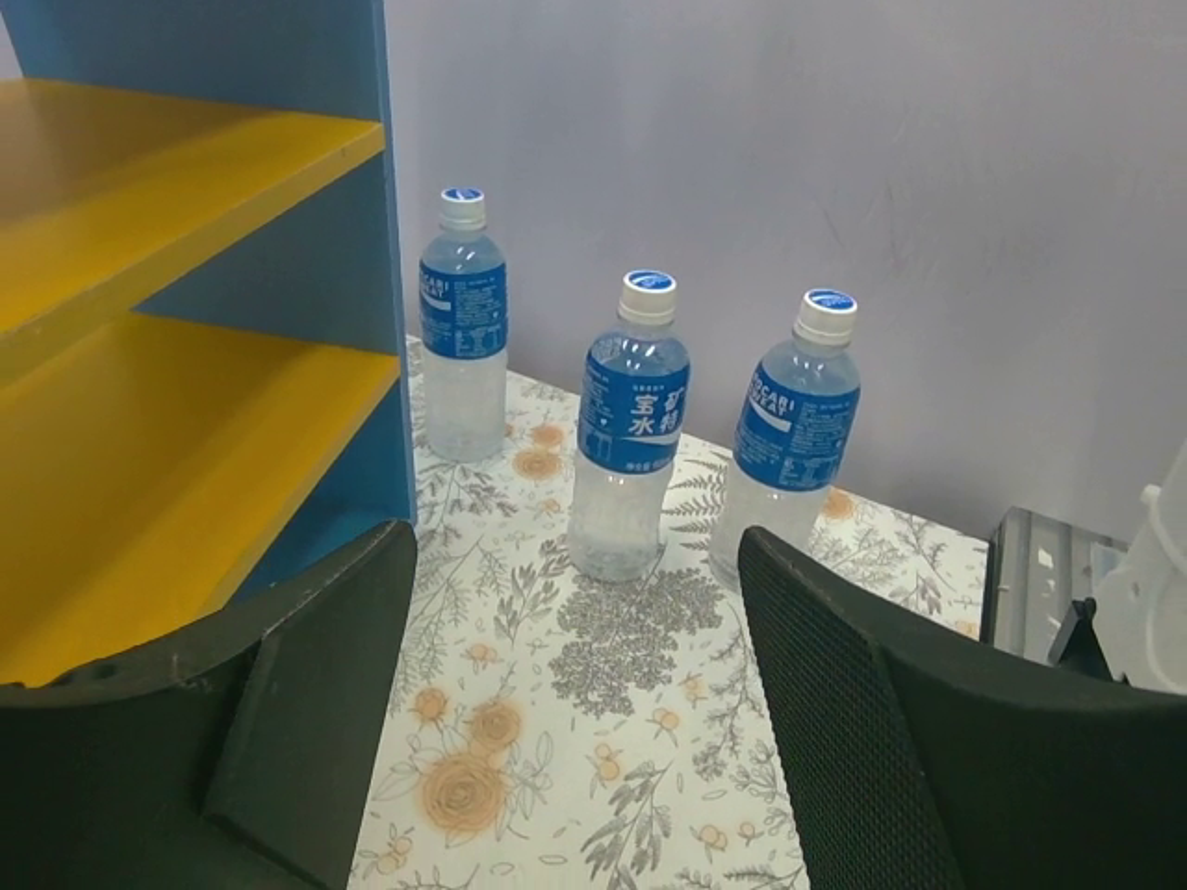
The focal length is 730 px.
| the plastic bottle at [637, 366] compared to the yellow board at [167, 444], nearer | The yellow board. |
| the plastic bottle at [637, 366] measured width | 6.1cm. |
